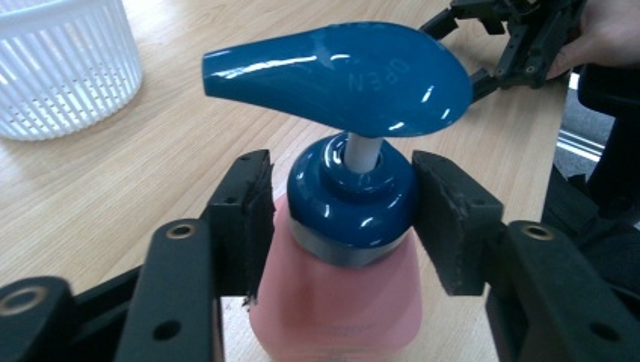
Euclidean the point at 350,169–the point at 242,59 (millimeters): 38
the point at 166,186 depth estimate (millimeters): 238
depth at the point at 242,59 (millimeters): 66
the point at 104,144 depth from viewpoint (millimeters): 257
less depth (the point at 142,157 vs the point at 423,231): point at 423,231
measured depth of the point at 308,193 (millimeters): 91
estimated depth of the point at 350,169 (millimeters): 87
